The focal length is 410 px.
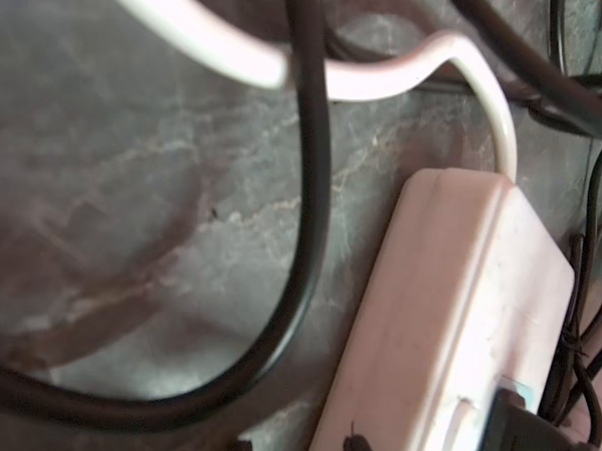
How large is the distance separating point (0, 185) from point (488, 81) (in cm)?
10.8

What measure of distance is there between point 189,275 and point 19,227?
30 mm

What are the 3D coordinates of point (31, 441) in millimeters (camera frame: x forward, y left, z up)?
(67, 44, -33)

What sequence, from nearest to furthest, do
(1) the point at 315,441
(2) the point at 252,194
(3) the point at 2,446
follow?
1. (3) the point at 2,446
2. (2) the point at 252,194
3. (1) the point at 315,441

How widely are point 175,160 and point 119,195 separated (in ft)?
0.038

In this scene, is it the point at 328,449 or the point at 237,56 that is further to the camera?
the point at 328,449

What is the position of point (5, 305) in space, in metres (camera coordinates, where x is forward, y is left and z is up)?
(0.062, 0.044, -0.011)

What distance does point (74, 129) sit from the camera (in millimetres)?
65

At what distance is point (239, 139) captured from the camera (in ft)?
0.277

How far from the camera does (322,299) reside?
0.109m

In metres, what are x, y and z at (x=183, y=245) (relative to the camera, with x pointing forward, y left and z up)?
(0.080, 0.023, -0.004)

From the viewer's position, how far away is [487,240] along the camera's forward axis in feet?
0.329

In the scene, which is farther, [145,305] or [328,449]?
[328,449]

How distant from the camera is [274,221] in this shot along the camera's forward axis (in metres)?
0.094

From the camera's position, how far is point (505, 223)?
0.103 meters

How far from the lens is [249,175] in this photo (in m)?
0.087

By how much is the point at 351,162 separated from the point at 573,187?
187mm

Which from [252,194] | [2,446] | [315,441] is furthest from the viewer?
[315,441]

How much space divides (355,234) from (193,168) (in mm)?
51

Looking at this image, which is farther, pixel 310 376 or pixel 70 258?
pixel 310 376

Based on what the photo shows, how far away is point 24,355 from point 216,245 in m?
0.036

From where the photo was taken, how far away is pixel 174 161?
2.99 inches

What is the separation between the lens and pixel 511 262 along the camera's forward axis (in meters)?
0.110
